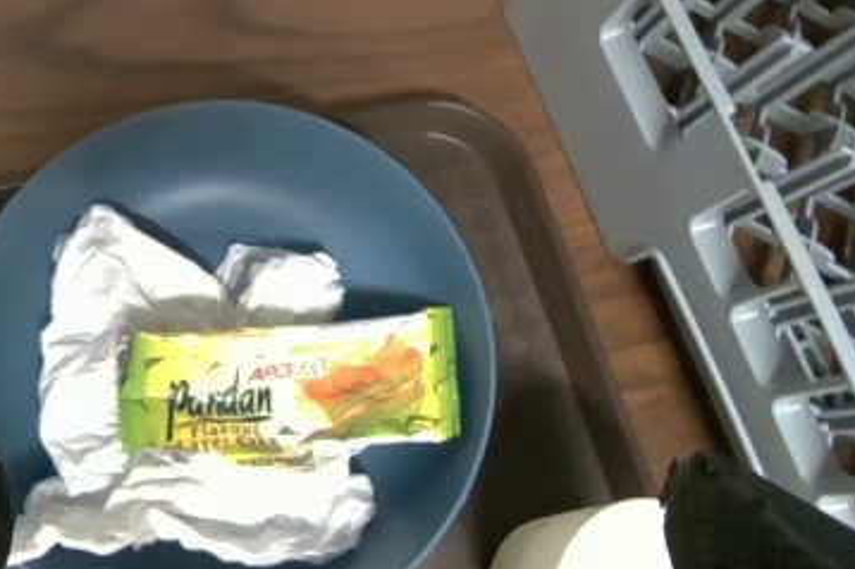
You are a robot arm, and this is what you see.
The length of the yellow-green snack wrapper is about 13.0 centimeters.
To grasp the yellow-green snack wrapper, the gripper must open about 5.1 centimeters.
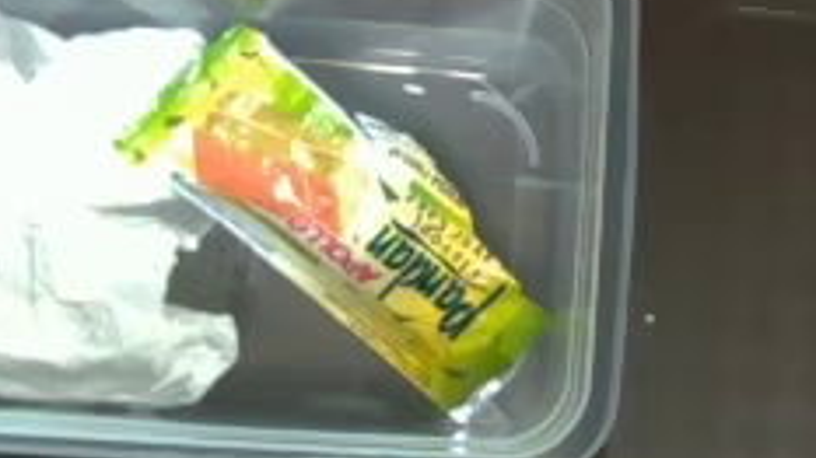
The length of the snack wrapper is about 13.0 centimeters.
To grasp the snack wrapper, the gripper must open about 5.6 centimeters.
